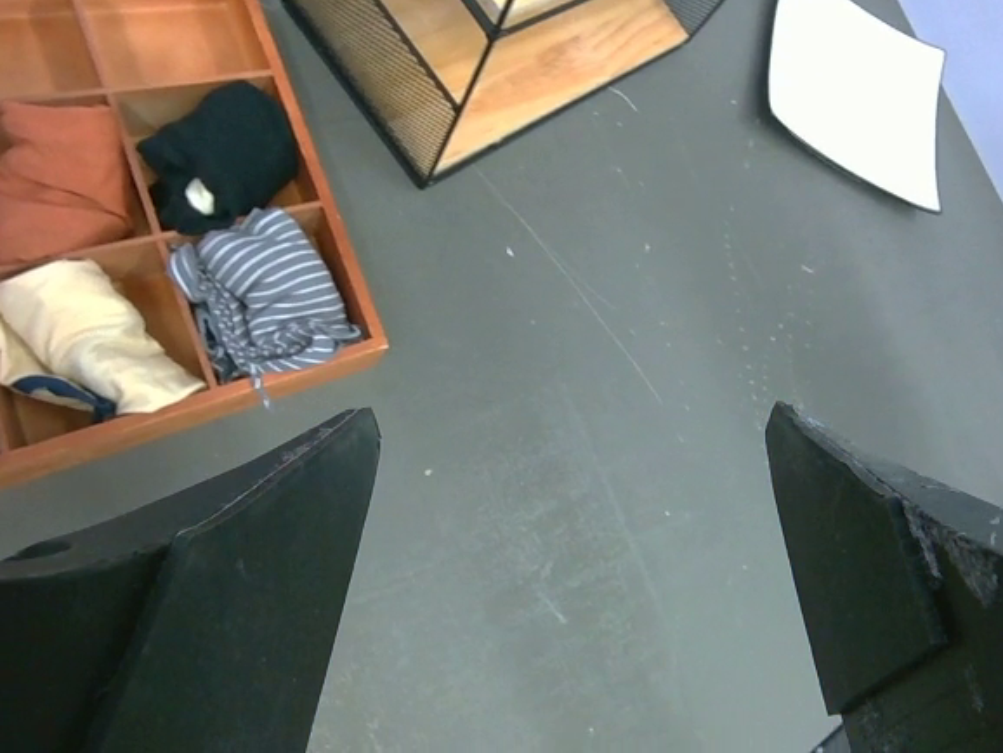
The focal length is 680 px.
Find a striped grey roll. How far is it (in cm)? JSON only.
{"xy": [262, 290], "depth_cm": 34.4}
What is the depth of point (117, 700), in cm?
6.8
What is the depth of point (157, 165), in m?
0.339
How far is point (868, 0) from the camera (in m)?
0.741
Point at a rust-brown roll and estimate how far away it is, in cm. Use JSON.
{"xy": [61, 181], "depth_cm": 33.2}
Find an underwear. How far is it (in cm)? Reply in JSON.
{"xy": [229, 143], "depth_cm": 35.0}
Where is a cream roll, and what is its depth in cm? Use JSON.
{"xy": [77, 337], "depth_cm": 31.2}
